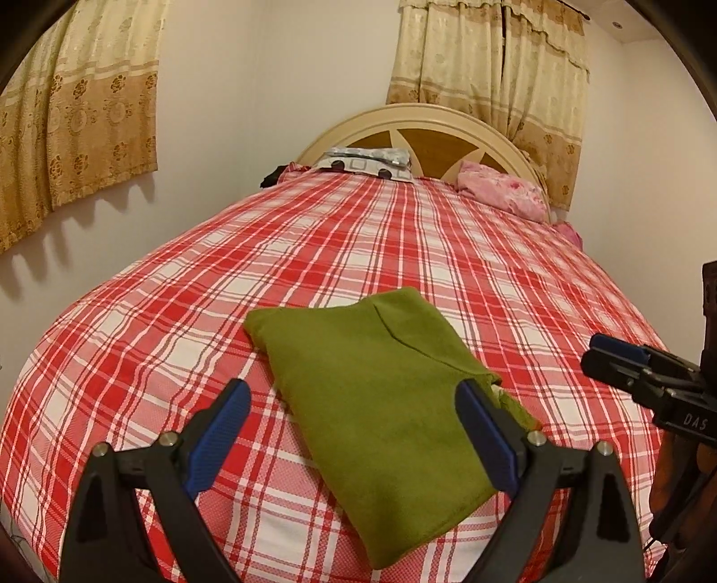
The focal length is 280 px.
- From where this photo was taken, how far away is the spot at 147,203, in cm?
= 106.7
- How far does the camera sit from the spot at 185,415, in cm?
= 22.0
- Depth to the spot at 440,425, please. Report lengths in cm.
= 20.4
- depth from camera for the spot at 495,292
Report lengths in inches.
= 19.8
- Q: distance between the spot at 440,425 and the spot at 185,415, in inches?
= 9.4
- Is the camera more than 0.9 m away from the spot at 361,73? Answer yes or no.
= yes
